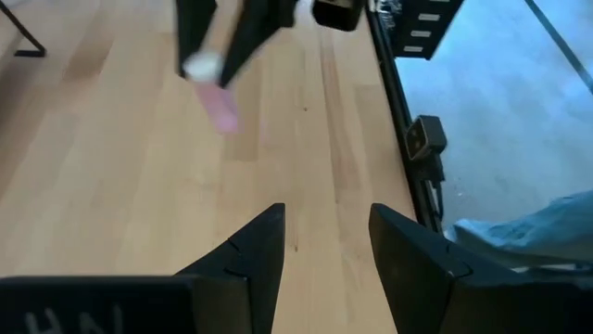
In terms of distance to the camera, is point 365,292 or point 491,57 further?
point 491,57

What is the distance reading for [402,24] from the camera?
683 mm

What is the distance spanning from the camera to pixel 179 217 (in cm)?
33.6

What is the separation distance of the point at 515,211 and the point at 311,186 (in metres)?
1.323

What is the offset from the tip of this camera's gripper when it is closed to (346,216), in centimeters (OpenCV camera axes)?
(4.5, 3.6, 24.2)

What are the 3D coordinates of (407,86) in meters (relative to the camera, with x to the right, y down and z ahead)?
(0.586, -0.451, 1.623)

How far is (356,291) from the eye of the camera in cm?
31.1

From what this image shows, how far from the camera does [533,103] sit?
1642mm

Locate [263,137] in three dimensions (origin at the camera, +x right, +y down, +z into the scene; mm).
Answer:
(-47, -42, 399)

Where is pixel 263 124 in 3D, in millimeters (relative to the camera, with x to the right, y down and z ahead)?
(-49, -61, 409)

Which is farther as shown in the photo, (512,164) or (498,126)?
(498,126)

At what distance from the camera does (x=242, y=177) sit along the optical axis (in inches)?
14.44

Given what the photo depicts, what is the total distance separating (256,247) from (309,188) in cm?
29.5

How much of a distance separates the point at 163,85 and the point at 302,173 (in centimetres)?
24.3

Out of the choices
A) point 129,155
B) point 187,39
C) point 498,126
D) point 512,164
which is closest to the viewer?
point 187,39

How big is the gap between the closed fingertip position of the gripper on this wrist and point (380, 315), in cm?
24.2

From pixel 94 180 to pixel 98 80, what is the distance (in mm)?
168

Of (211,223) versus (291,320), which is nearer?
(291,320)

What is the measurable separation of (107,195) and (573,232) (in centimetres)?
108.1

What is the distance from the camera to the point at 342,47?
50.3 centimetres

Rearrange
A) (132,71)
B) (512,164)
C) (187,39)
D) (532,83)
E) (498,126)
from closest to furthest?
1. (187,39)
2. (132,71)
3. (512,164)
4. (498,126)
5. (532,83)

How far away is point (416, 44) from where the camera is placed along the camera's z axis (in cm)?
72.5

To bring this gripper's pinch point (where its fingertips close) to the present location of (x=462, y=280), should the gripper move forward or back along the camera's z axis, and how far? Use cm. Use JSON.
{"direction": "back", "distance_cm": 5.3}

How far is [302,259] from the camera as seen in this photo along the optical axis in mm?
324

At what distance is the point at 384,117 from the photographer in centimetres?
43.4

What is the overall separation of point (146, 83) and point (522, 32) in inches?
95.84

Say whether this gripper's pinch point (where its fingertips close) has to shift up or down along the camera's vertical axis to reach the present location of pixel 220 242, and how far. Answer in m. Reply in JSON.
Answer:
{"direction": "down", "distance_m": 0.060}
